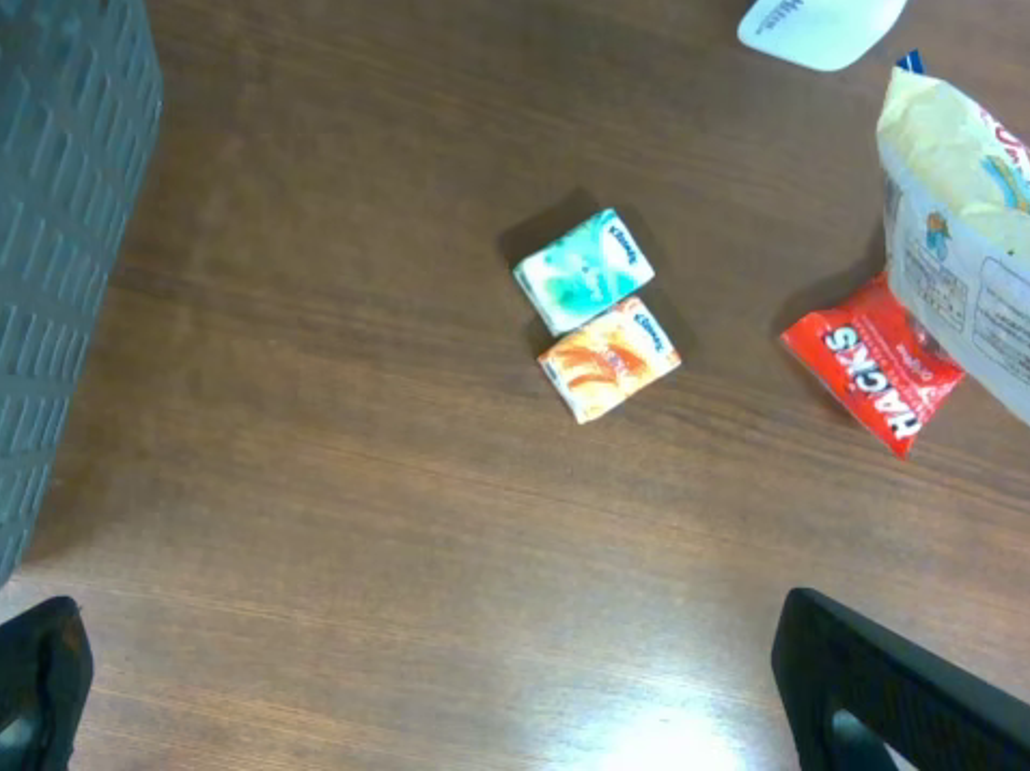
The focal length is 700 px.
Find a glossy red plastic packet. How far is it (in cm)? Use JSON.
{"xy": [863, 347], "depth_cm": 47.0}
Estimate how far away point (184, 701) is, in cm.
42.6
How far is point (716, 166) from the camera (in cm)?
49.6
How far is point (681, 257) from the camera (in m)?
0.49
